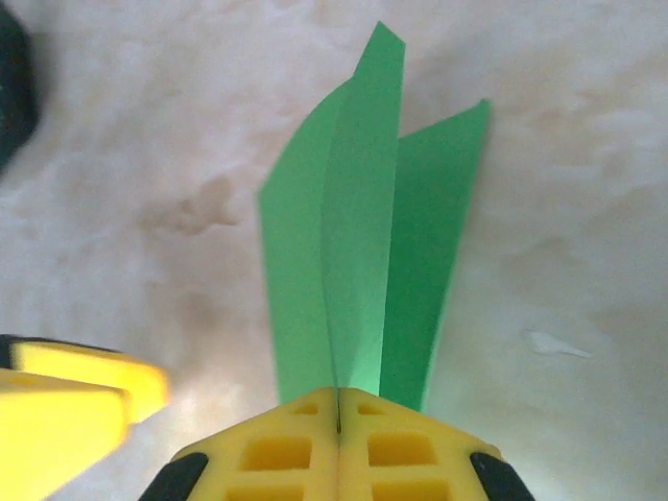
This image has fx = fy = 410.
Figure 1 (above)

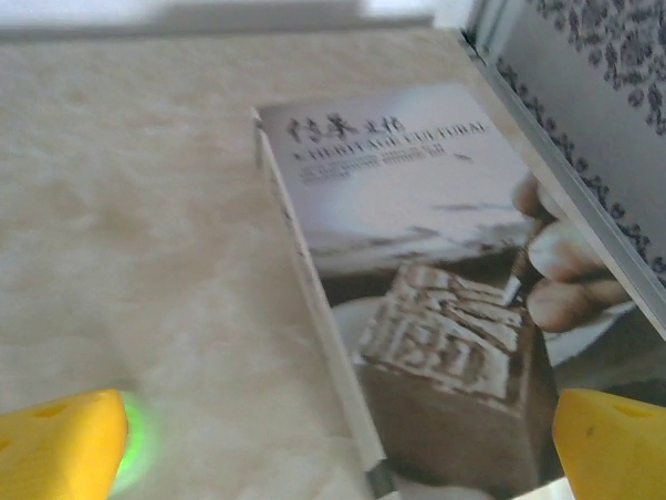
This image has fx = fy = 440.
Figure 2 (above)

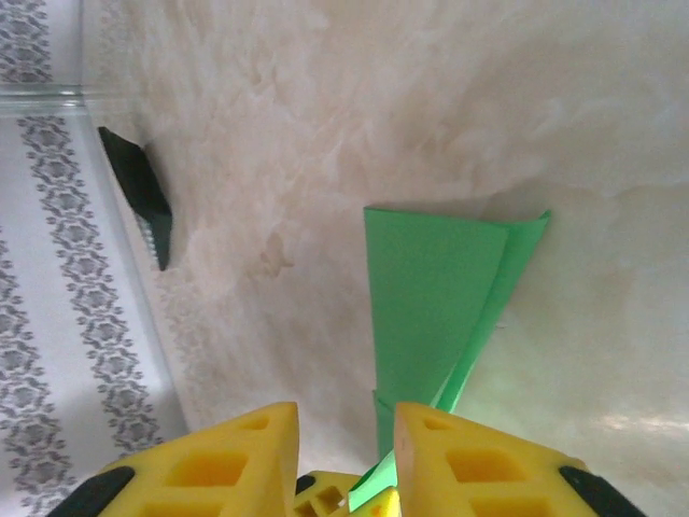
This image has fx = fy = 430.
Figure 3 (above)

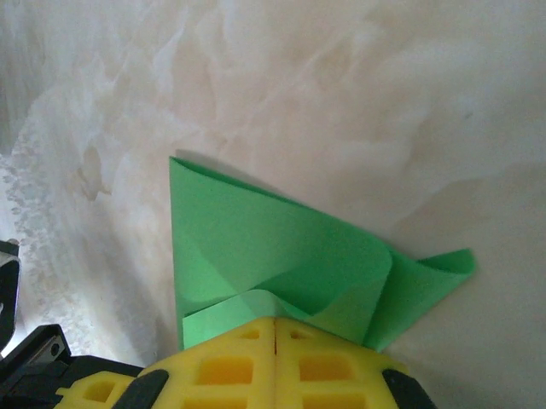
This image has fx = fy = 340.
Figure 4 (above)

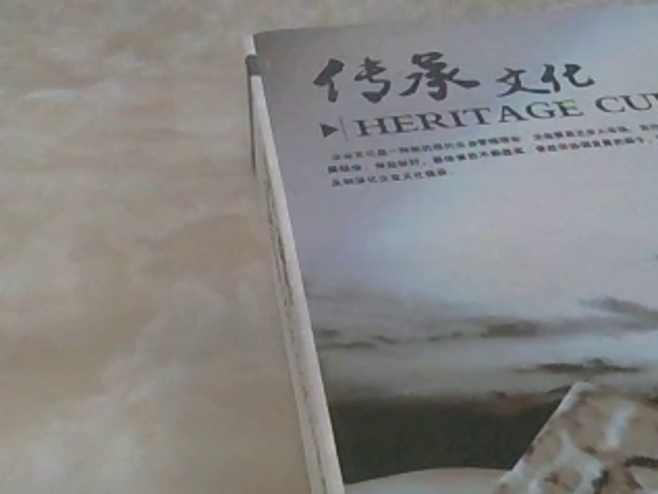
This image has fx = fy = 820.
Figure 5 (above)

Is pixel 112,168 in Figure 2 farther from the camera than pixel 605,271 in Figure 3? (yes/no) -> yes
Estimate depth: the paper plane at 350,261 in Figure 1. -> 11.3 centimetres
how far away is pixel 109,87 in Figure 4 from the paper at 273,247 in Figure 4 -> 10.4 centimetres
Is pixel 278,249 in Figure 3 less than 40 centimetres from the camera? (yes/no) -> yes
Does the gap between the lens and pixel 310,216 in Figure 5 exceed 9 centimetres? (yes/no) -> yes
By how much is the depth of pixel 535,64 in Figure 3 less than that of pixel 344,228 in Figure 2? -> 13.5 centimetres
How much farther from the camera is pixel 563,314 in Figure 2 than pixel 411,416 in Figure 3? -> 15.6 centimetres
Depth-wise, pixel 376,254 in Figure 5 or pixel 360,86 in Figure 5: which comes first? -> pixel 376,254 in Figure 5
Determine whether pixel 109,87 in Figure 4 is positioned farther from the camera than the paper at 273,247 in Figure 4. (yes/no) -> yes
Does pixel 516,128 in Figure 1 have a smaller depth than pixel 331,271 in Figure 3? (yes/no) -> yes
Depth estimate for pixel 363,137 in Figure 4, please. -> 6.5 centimetres
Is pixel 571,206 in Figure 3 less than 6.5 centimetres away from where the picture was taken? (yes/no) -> no
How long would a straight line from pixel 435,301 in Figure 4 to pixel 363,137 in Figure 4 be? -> 3.4 centimetres
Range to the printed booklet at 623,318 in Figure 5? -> 18.0 centimetres
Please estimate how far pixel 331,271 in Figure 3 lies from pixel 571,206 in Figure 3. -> 13.5 centimetres
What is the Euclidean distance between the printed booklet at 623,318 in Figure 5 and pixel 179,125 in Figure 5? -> 17.7 centimetres
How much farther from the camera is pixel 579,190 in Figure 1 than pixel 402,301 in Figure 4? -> 5.2 centimetres
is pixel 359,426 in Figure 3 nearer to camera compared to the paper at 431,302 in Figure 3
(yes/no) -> no
